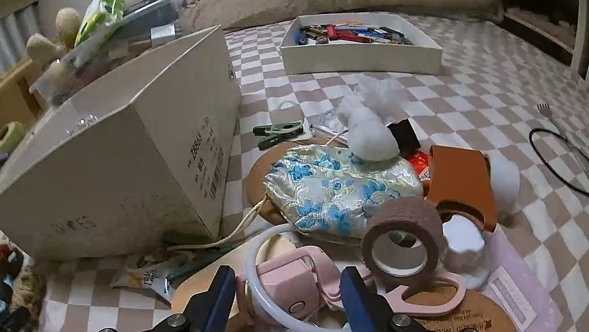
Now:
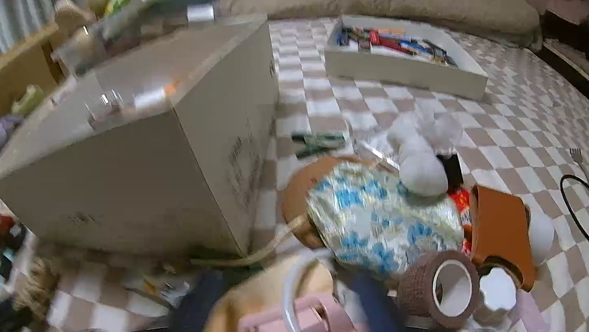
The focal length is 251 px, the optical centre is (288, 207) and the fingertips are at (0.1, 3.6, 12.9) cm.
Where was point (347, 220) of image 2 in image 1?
[300, 191]
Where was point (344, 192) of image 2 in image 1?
[296, 168]
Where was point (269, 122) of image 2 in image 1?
[233, 123]
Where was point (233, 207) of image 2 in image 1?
[198, 192]
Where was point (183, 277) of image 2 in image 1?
[162, 264]
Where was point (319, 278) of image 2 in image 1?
[283, 248]
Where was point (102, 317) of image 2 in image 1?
[96, 318]
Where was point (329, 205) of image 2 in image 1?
[284, 182]
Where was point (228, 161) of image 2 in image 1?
[190, 153]
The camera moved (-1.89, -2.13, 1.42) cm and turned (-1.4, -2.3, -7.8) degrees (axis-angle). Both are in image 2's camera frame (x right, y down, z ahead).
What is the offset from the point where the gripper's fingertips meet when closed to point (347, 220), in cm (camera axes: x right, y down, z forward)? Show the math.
In image 1: (300, 191)
Lens distortion: small
Corrected for the turn = (300, 191) rotated by (1.4, 2.3, 7.8) degrees = (313, 187)
Disparity in x = 313 - 347 = -34 px
Pixels from centre = 313 - 288 = 25 px
Depth = (focal length * move right - pixels from centre * move ahead) / disparity = (251 * (-1.89) - 25 * 1.42) / (-34) = (-474.39 - 35.5) / (-34) = -509.89 / (-34) = 15.0 cm
Right of the camera = (x - centre x) * depth / focal length = (347 - 288) * 15.0 / 251 = 3.5 cm
Down from the camera = (y - centre y) * depth / focal length = (220 - 207) * 15.0 / 251 = 0.8 cm
From the fingertips = (right, down, depth) - fingertips = (3.5, 0.8, 15.0) - (0.1, 3.6, 12.9) = (3.4, -2.8, 2.1) cm
Would the fingertips close on that exact spot? no
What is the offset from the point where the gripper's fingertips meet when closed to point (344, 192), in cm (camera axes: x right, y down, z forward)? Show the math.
In image 1: (296, 168)
Lens distortion: small
Corrected for the turn = (296, 168) rotated by (1.4, 2.3, 7.8) degrees = (312, 164)
Disparity in x = 312 - 344 = -32 px
Pixels from centre = 312 - 288 = 24 px
Depth = (focal length * move right - pixels from centre * move ahead) / disparity = (251 * (-1.89) - 24 * 1.42) / (-32) = (-474.39 - 34.08) / (-32) = -508.47 / (-32) = 15.9 cm
Right of the camera = (x - centre x) * depth / focal length = (344 - 288) * 15.9 / 251 = 3.5 cm
Down from the camera = (y - centre y) * depth / focal length = (192 - 207) * 15.9 / 251 = -1.0 cm
From the fingertips = (right, down, depth) - fingertips = (3.5, -1.0, 15.9) - (0.1, 3.6, 12.9) = (3.4, -4.6, 3.0) cm
Would the fingertips close on that exact spot? no
